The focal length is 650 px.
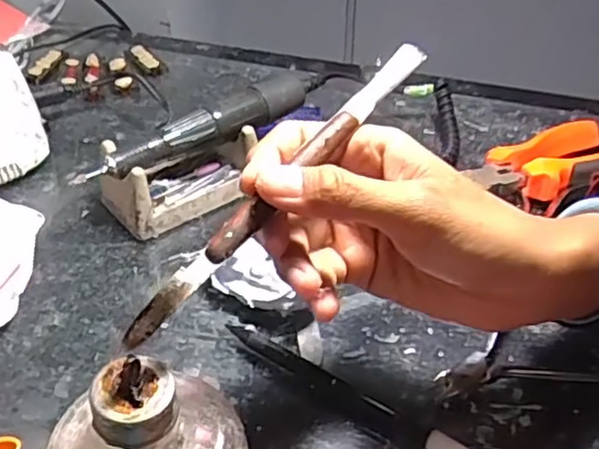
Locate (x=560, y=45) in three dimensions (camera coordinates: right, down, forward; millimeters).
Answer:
(371, -256, 953)

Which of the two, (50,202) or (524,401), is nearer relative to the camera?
(524,401)

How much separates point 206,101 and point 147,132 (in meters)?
0.072

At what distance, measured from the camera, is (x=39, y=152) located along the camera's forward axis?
44.8 centimetres

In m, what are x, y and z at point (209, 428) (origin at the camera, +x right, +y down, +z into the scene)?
(-0.033, 0.075, 0.240)

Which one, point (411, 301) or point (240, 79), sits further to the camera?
point (240, 79)

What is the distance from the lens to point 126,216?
0.400m

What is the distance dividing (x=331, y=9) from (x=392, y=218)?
870 millimetres

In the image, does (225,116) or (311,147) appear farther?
(225,116)

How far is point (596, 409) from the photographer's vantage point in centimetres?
30.5

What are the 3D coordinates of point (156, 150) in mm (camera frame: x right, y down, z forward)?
(-88, -46, 398)

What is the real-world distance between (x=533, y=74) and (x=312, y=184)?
887 mm

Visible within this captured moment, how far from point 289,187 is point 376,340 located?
0.137 metres

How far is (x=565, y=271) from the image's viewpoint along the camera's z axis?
25.4 cm

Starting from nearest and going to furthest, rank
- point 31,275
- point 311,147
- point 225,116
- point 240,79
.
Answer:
1. point 311,147
2. point 31,275
3. point 225,116
4. point 240,79

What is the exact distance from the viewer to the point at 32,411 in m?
0.299

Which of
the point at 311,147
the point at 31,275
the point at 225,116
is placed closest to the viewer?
the point at 311,147

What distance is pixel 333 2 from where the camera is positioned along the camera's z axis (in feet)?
3.305

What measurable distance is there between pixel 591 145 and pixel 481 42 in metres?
0.545

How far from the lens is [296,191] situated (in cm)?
23.0

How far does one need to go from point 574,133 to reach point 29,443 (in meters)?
0.399

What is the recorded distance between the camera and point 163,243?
40.0 centimetres

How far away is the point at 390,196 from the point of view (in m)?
0.233
